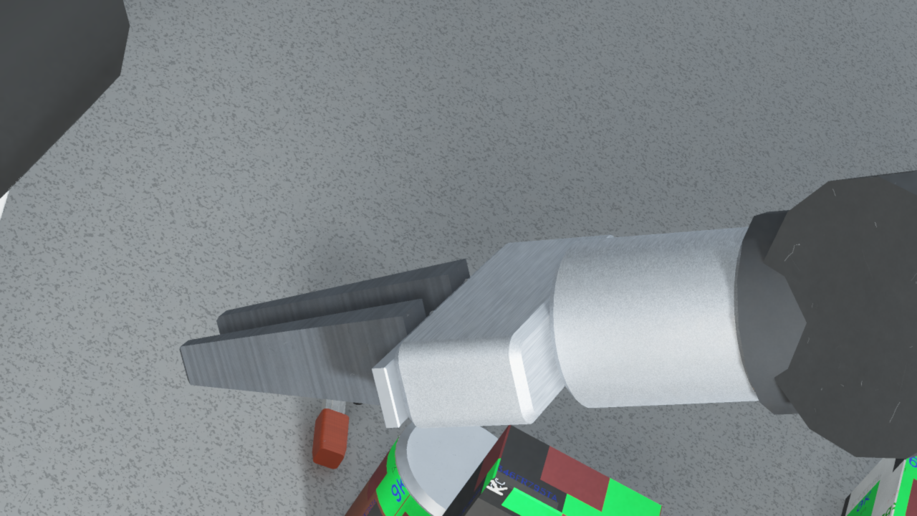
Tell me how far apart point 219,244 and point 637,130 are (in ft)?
1.31

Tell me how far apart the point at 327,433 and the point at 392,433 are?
0.184 ft

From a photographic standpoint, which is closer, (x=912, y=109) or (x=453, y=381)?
(x=453, y=381)

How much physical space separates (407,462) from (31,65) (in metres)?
0.45

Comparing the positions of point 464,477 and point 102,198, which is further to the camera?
point 102,198

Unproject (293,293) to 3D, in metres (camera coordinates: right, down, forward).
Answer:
(-0.097, 0.021, 1.313)

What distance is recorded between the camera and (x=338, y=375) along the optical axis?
0.87 metres

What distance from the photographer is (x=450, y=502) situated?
1.09m

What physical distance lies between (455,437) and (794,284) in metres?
0.38

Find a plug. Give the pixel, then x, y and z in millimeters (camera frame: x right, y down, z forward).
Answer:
[330,434], at (-70, 97, 1226)

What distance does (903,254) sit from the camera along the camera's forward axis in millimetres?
735

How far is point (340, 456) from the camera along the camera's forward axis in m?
1.22

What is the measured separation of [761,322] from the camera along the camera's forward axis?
777 mm

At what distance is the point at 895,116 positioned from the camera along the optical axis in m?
1.77

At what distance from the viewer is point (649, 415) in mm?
1384

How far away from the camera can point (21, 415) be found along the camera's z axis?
115.5 cm

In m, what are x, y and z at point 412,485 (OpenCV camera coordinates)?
(-0.023, 0.112, 1.093)

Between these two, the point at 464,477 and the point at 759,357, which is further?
the point at 464,477
